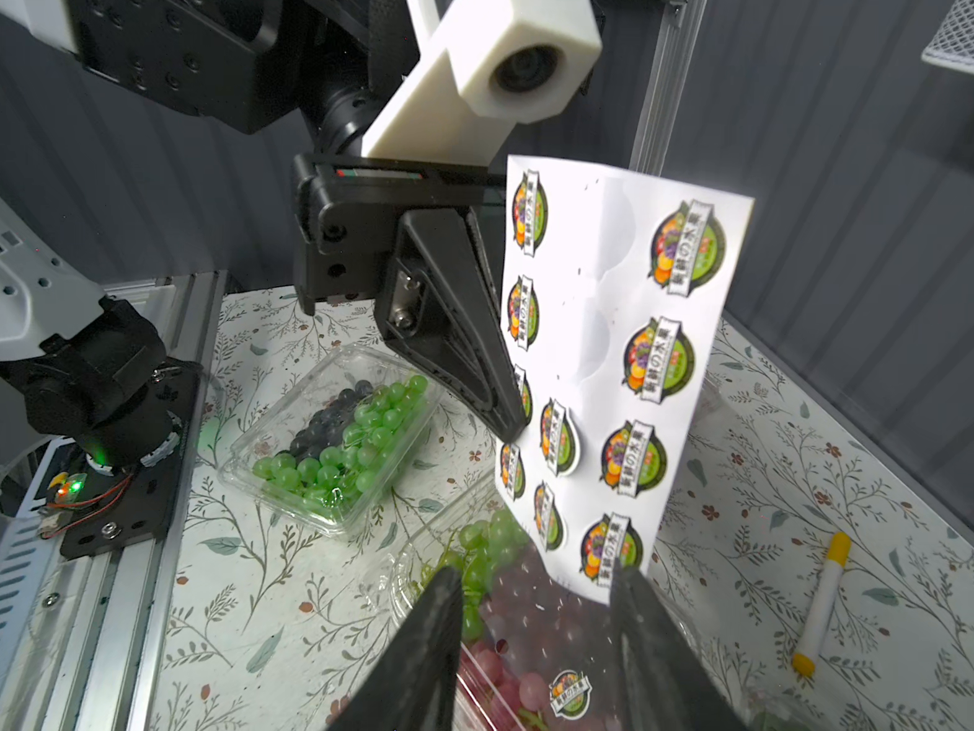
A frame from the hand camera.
Question: In which lateral direction, left or right, does the white sticker sheet at (610, 347) sit relative to the gripper? Tell me briefly.
Answer: Right, I think.

Question: I need to point straight at the round sticker at (570, 694). How much left/right, how much up/down? No need to be exact. Answer in a sentence.
Answer: I'd say 1 cm right and 18 cm down.

Question: Is moving up or moving down in the wrist cam view what aims the gripper at the white sticker sheet at (610, 347)? Answer in a sentence.
Answer: Move the hand up.

